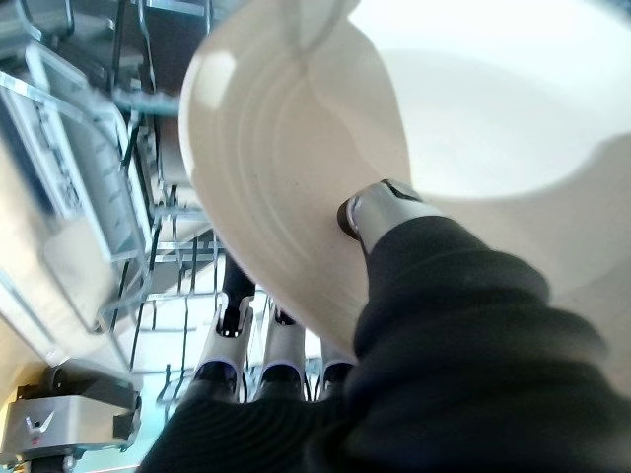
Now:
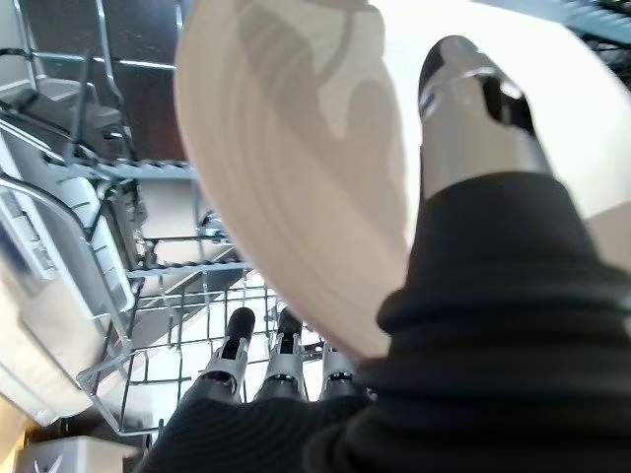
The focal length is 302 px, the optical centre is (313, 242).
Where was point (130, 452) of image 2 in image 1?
[121, 412]
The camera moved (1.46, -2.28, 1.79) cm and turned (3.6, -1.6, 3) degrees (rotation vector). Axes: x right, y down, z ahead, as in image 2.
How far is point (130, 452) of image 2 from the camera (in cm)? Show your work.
In image 1: (121, 412)
Lens distortion: small
With the camera's turn undone = (121, 412) rotated by (-3.6, 1.6, -3) degrees = (135, 445)
Shift in y = 445 - 452 = -7 px, too small to triangulate
Depth by eye ~ 134.4 cm
